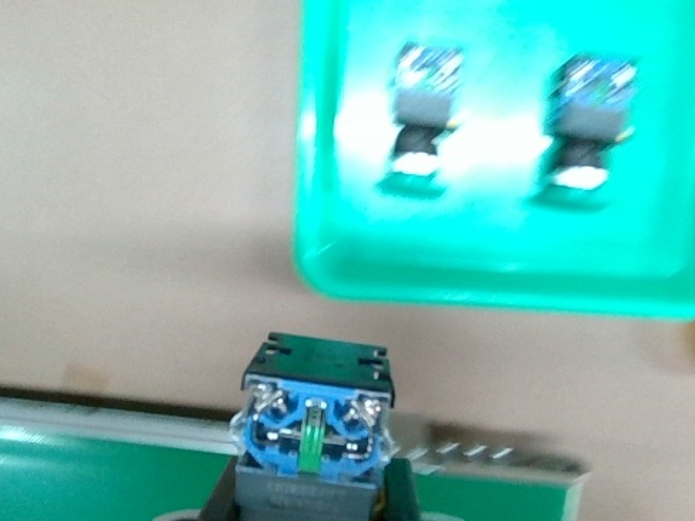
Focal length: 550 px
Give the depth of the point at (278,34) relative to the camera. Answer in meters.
Roughly 0.325 meters
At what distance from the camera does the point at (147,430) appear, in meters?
Roughly 0.302 meters
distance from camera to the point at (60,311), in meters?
Roughly 0.356 meters
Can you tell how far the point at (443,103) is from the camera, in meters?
Roughly 0.295 meters
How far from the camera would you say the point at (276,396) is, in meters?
Roughly 0.129 meters
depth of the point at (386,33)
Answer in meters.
Roughly 0.320 meters
